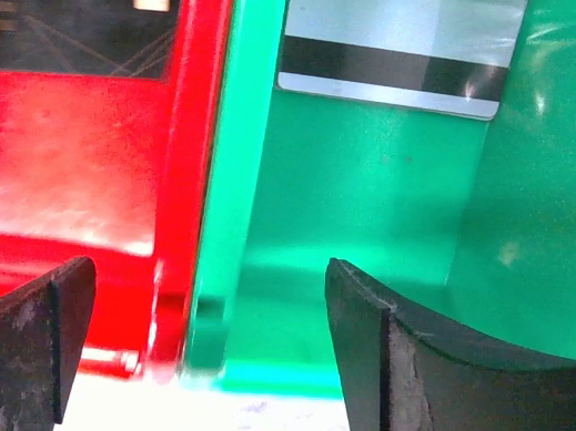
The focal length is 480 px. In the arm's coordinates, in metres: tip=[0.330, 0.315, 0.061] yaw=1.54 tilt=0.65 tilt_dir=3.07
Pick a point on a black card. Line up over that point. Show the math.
Black card: pixel (33, 9)
Going straight down, the gripper lands at: (208, 271)
Gap right in the image ≈ -0.062 m
Gap up in the image ≈ 0.084 m
Image right, in the arm's axes = (cos(yaw), sin(yaw)) = (cos(1.54), sin(1.54)) = (0.031, 1.000)
Image up, in the arm's axes = (-sin(yaw), cos(yaw)) = (-1.000, 0.031)
Move = gap right · image right + gap up · image up = -0.062 · (0.031, 1.000) + 0.084 · (-1.000, 0.031) = (-0.086, -0.059) m
Goal = tip + move = (0.330, 0.315) + (-0.086, -0.059) = (0.244, 0.256) m
Distance to move = √((-0.086)² + (-0.059)²) = 0.104 m
Lined up before the move (within 0.02 m)? 0.104 ≥ 0.02, so no
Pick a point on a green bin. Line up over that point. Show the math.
Green bin: pixel (511, 216)
Going straight down, the gripper lands at: (208, 271)
Gap right in the image ≈ 0.109 m
Gap up in the image ≈ 0.010 m
Image right, in the arm's axes = (cos(yaw), sin(yaw)) = (cos(1.54), sin(1.54)) = (0.031, 1.000)
Image up, in the arm's axes = (-sin(yaw), cos(yaw)) = (-1.000, 0.031)
Move = gap right · image right + gap up · image up = 0.109 · (0.031, 1.000) + 0.010 · (-1.000, 0.031) = (-0.007, 0.109) m
Goal = tip + move = (0.330, 0.315) + (-0.007, 0.109) = (0.323, 0.424) m
Distance to move = √((-0.007)² + 0.109²) = 0.109 m
Lined up before the move (within 0.02 m)? 0.109 ≥ 0.02, so no
